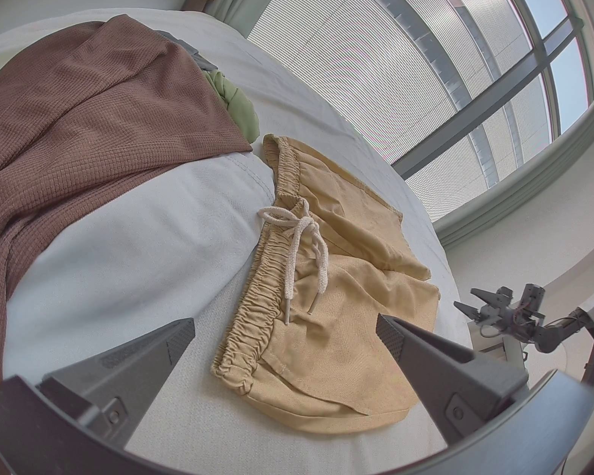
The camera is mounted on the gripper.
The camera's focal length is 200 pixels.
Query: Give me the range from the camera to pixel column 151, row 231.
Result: 9.3 centimetres
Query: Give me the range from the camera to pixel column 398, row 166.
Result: 132.4 centimetres
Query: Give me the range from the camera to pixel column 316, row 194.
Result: 24.2 centimetres
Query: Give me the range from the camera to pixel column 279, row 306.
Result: 15.8 centimetres
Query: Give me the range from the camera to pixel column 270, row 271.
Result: 16.3 centimetres
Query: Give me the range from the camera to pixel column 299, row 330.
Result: 16.3 centimetres
